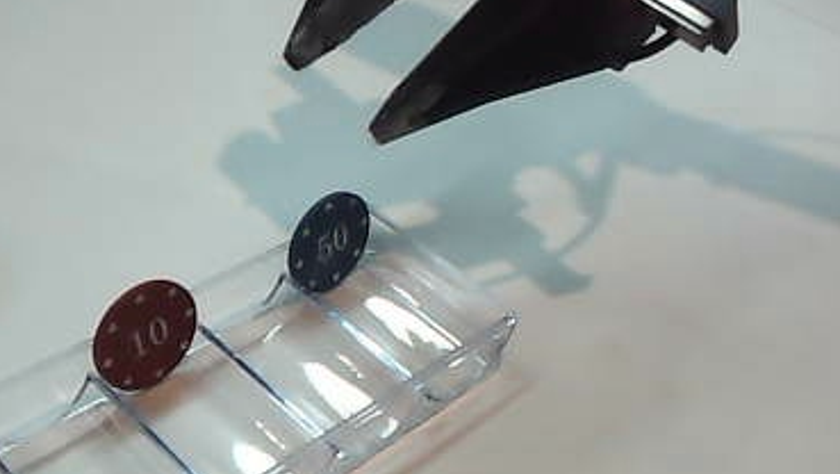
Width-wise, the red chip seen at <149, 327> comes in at 4 cm.
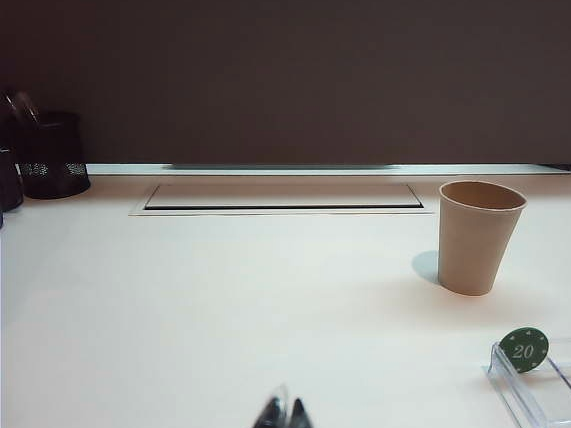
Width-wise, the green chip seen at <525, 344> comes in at 3 cm.
